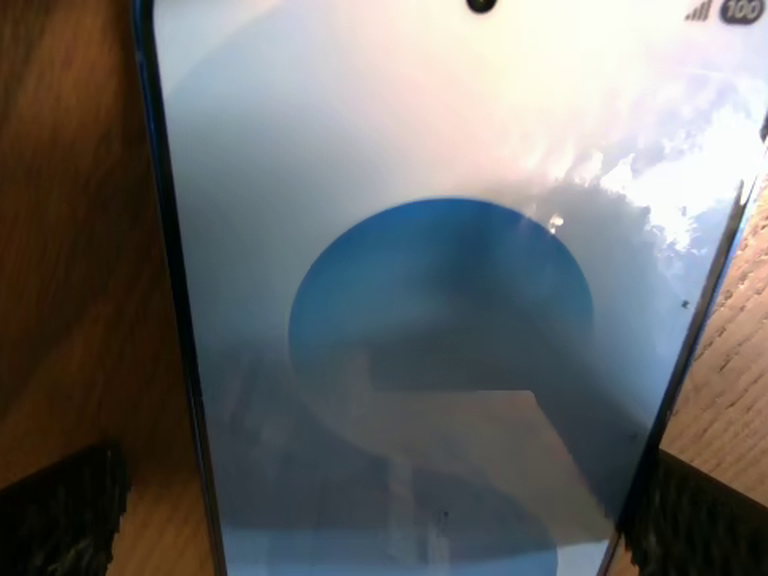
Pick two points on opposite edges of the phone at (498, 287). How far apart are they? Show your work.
Actual size ≈ 8.6 cm
Opposite edges: (173, 287), (717, 287)
Apparent size = 717 − 173 = 544 px
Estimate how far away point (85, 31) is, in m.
0.065
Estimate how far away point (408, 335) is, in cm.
8.1
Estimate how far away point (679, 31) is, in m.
0.065
